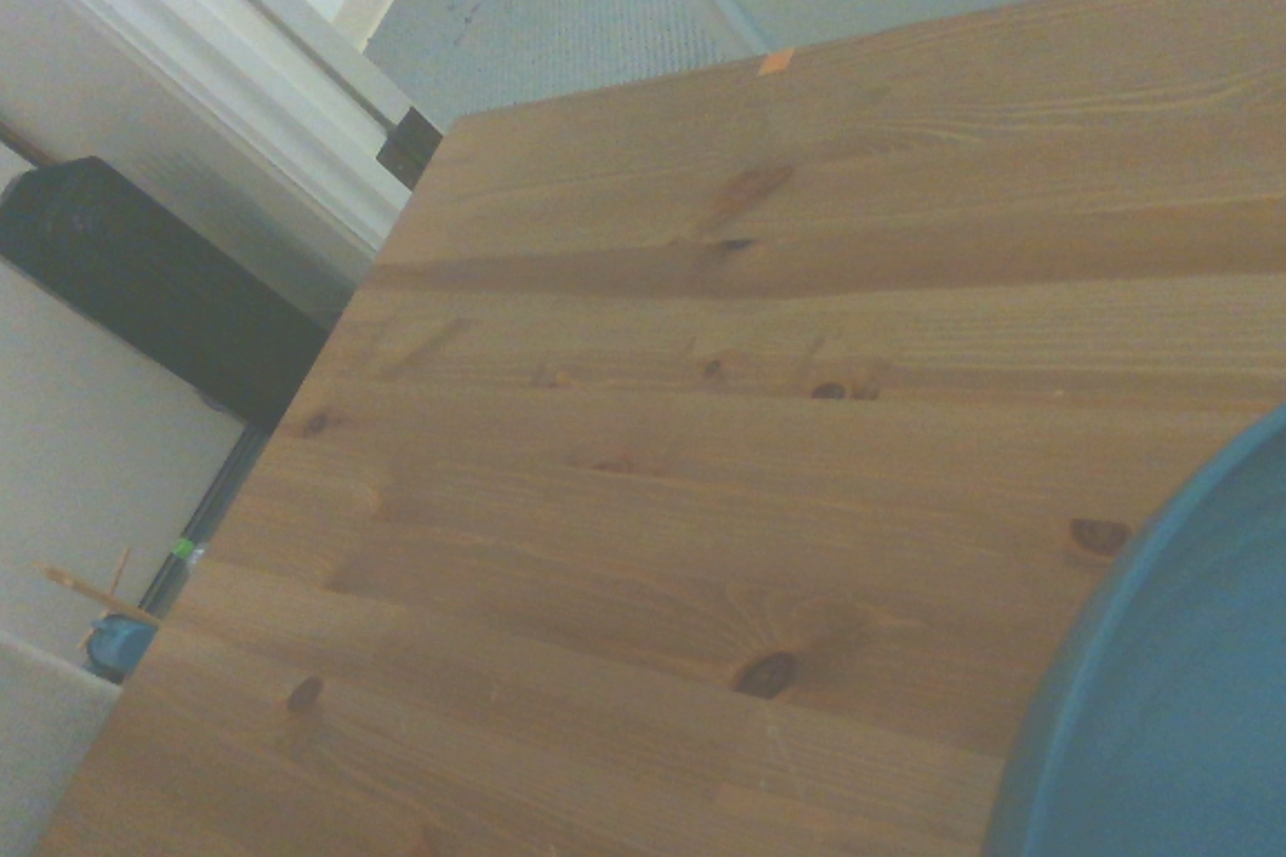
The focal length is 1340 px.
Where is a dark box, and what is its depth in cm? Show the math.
Position in the image: (163, 281)
Opposite edges: (118, 338), (192, 229)
Span in pixels = sqrt((192 - 118)^2 + (338 - 229)^2) = 132 px
True span: about 22.6 cm
Distance from the camera = focal length * true span / span in pixels = 1340 * 22.6 / 132 = 229.4 cm
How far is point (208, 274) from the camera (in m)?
2.239
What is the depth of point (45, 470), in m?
2.334
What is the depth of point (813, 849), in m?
0.479
